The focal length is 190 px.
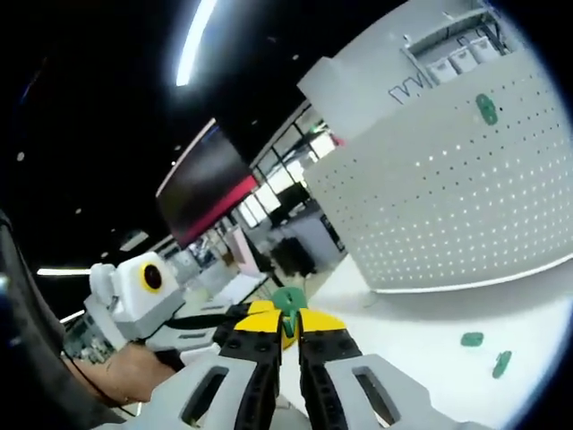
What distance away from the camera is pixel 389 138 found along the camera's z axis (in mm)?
251

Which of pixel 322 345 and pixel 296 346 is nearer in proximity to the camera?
pixel 322 345

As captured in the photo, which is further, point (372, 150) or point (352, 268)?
point (352, 268)

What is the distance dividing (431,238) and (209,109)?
2.870 metres

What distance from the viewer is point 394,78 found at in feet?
5.637

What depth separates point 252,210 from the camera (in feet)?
18.807

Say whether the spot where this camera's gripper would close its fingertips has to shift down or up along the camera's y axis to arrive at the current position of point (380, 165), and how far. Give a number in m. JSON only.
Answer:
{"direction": "up", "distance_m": 0.151}

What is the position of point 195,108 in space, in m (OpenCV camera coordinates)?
(-1.255, -1.499, 1.971)

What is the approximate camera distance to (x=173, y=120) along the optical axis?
6.107 ft

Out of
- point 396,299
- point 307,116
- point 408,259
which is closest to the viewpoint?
point 408,259

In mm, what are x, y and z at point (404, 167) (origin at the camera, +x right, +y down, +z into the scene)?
(185, -87, 259)

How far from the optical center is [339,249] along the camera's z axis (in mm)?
2664

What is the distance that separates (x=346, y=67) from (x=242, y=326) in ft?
10.219

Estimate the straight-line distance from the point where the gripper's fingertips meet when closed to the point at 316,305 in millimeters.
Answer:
510

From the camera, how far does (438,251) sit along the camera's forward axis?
0.913 feet

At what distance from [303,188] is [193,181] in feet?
8.616

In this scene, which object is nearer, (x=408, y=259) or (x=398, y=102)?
(x=408, y=259)

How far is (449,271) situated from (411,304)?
119 millimetres

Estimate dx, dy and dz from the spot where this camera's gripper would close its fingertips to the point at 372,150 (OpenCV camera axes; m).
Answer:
(0.127, -0.174, 0.156)

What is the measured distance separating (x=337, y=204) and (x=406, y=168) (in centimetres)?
17.4

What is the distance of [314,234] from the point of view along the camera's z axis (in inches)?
105.27

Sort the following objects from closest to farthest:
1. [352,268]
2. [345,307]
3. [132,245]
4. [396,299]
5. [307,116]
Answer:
[396,299] < [345,307] < [352,268] < [307,116] < [132,245]

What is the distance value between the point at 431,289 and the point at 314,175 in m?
0.380

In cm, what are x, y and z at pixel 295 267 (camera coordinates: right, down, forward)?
(7.2, 66.9, 271.4)

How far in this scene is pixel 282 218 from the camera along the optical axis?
3110 mm

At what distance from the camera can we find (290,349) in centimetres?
43.8

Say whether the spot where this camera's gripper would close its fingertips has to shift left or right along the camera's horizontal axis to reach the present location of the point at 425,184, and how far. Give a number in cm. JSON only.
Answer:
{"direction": "right", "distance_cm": 20.7}
